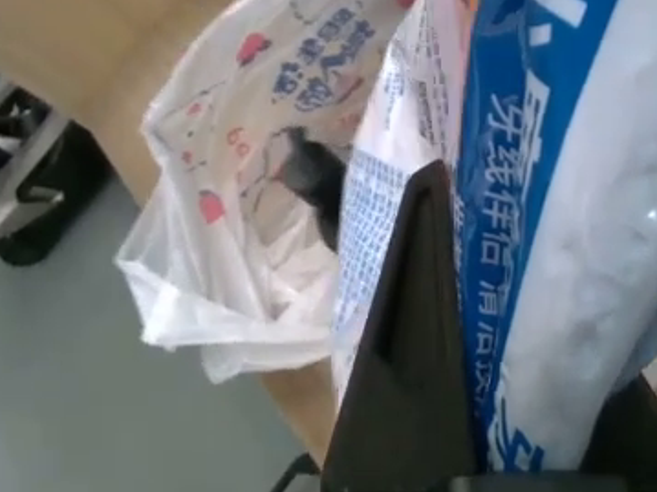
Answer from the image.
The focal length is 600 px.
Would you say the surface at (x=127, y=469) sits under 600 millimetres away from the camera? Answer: nope
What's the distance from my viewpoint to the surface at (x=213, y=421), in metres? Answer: approximately 1.328 metres
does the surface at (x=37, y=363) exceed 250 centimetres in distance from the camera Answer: nope
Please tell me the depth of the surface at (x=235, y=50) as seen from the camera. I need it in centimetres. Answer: approximately 42.1 centimetres
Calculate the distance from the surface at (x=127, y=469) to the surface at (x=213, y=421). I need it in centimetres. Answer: approximately 23.3 centimetres
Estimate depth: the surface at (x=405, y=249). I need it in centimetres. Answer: approximately 8.9 centimetres
